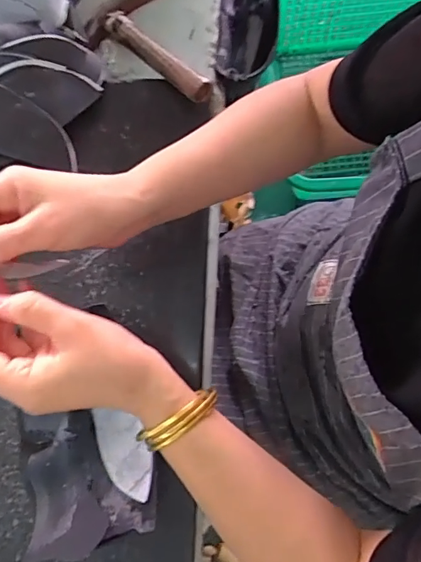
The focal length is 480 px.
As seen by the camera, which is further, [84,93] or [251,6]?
[251,6]

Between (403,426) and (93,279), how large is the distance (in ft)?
0.941

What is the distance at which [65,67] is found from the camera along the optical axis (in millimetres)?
447

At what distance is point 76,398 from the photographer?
28.2 centimetres

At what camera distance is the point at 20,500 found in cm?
40.6

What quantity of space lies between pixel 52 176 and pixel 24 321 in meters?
0.095

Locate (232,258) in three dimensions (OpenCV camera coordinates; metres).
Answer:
(0.028, -0.028, 0.596)

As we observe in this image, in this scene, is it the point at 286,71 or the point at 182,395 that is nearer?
the point at 182,395

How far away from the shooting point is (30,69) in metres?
0.434

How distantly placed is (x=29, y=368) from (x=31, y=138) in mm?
261

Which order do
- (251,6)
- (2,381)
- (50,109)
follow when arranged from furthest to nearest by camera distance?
1. (251,6)
2. (50,109)
3. (2,381)

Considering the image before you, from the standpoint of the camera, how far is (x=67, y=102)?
0.453m

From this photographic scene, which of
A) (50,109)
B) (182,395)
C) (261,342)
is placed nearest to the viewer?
(182,395)

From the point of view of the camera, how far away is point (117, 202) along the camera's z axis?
1.022ft

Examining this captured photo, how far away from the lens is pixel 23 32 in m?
0.436

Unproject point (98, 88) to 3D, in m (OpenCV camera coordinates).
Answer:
(-0.108, -0.185, 0.462)

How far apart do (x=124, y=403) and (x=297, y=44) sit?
0.741 m

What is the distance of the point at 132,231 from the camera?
1.092 feet

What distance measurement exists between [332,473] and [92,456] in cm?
22.8

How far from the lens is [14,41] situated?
0.428m

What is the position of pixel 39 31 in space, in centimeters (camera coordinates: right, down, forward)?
(-15.4, -22.5, 43.2)

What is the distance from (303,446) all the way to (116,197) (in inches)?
12.25
